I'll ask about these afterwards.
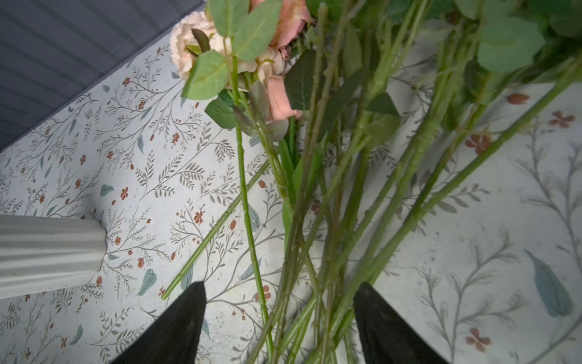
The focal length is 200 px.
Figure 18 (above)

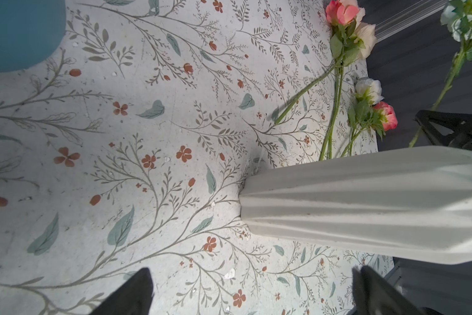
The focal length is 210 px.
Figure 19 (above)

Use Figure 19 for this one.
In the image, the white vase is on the right.
